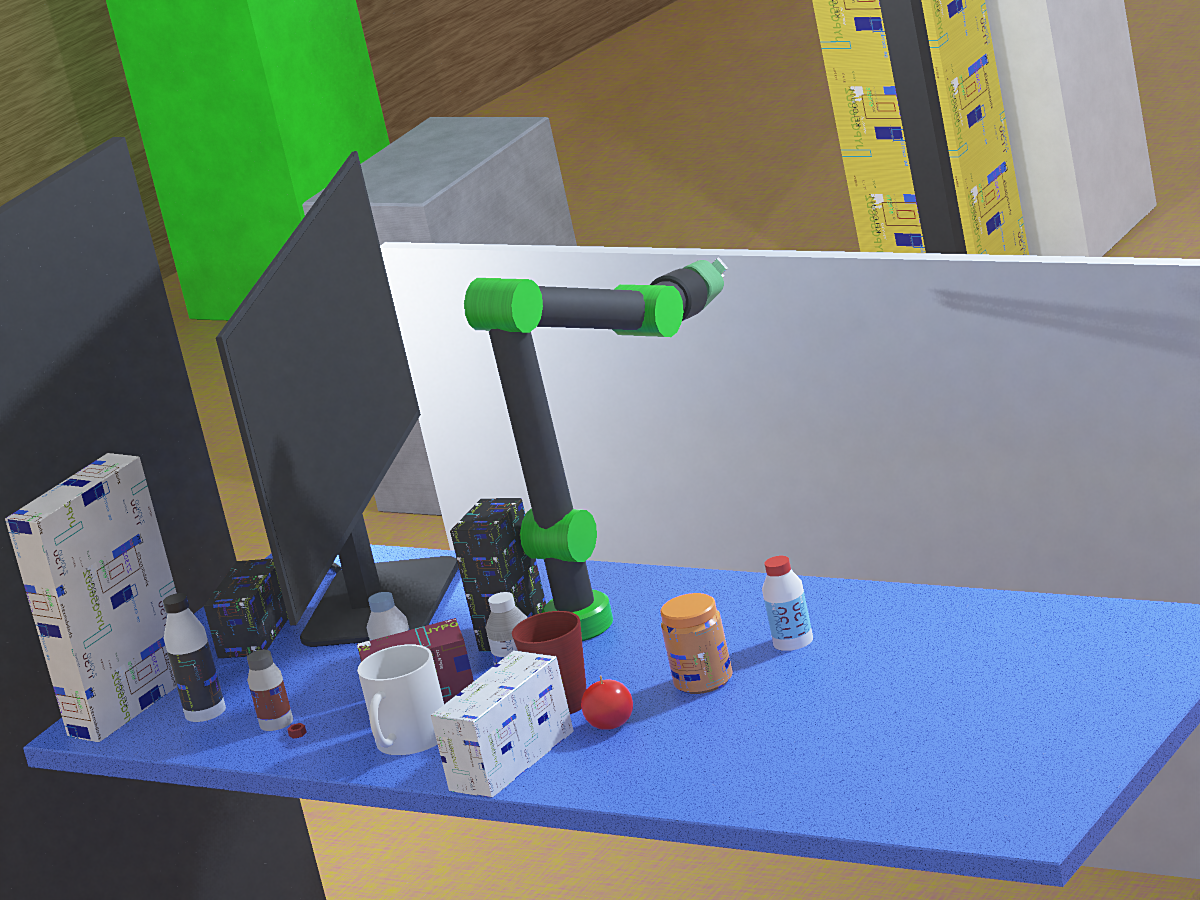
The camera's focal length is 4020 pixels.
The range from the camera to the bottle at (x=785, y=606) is 15.7ft.
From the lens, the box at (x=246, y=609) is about 16.7ft away.
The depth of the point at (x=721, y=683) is 15.6ft.
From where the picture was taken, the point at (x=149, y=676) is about 16.5ft away.
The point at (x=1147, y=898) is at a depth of 17.4ft.
